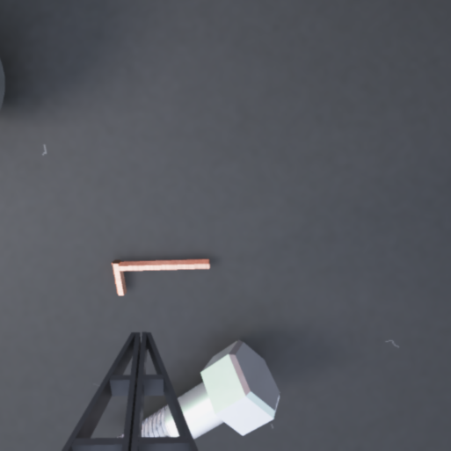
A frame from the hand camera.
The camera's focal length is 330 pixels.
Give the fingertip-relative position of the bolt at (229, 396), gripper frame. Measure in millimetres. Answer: right: 34 mm, down: 46 mm, forward: 6 mm
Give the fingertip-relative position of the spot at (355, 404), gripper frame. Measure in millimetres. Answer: right: 108 mm, down: 87 mm, forward: 23 mm
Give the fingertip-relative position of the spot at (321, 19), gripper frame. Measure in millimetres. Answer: right: 60 mm, up: 91 mm, forward: 52 mm
